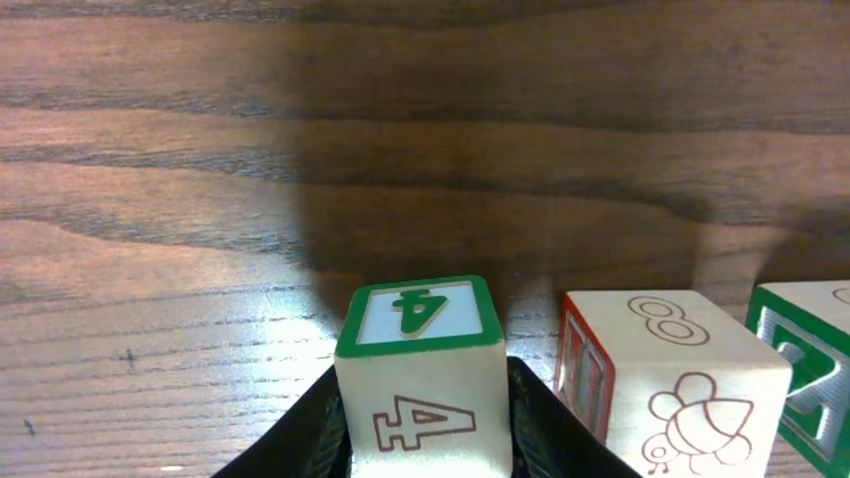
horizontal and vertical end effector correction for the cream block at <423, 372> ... Right: 1 millimeter / up: 20 millimeters
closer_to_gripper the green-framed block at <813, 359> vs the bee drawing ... The bee drawing
